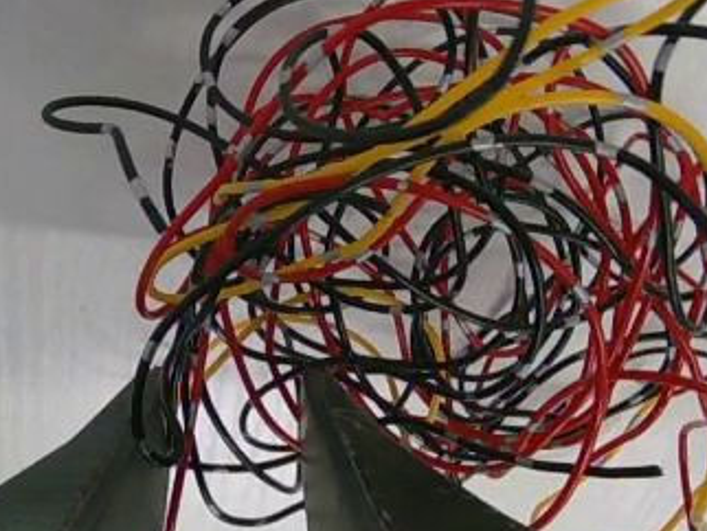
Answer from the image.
- Report the depth value at the point at (519,501). Answer in metres.
- Approximately 0.221 meters.
- How much more depth does the point at (534,400) have than the point at (348,80)? Answer in metres.
- Close to 0.027 meters.
- Say which is more distant from the camera: the point at (260,134) or the point at (181,492).
- I think the point at (181,492).
- Estimate the camera's range to the point at (233,424). Answer in metres.
- 0.190 meters, roughly.
- From the point at (534,400), how far is the point at (260,134)? Answer in metres.
- Roughly 0.083 meters.
- How far away does the point at (18,7) sit from the point where this was shot? Answer in metres.
- 0.140 meters, roughly.
- How much is the distance from the point at (233,424) to the point at (181,492)? Answer in metres.
- About 0.024 meters, straight-line.
- what is distance between the point at (18,7) and the point at (348,80)
Answer in metres.
- Around 0.058 meters.
